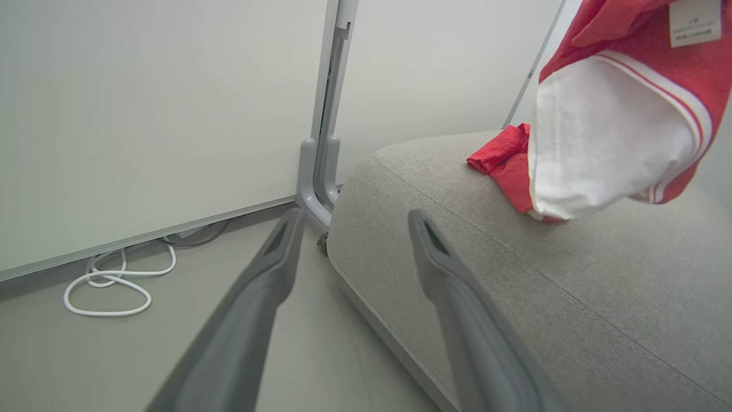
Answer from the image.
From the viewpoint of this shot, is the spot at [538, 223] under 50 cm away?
yes
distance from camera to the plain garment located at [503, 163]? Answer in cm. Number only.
38.1
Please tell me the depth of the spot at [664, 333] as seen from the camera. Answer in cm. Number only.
22.5
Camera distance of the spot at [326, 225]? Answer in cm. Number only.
69.1
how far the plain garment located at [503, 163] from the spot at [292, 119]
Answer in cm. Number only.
44.5
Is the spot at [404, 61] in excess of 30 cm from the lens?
yes
